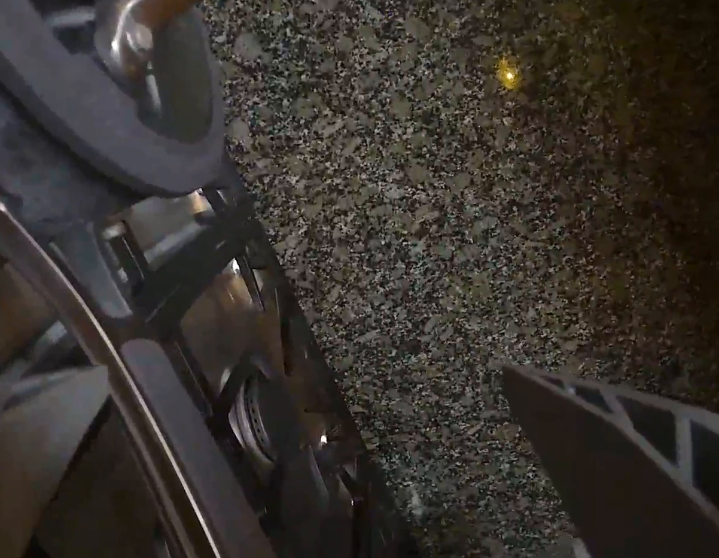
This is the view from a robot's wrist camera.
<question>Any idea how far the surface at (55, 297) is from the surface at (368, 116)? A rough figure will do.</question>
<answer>~0.48 m</answer>
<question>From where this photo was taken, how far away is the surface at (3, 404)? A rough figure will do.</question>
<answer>~0.08 m</answer>
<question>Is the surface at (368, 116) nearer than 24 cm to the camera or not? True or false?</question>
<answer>false</answer>
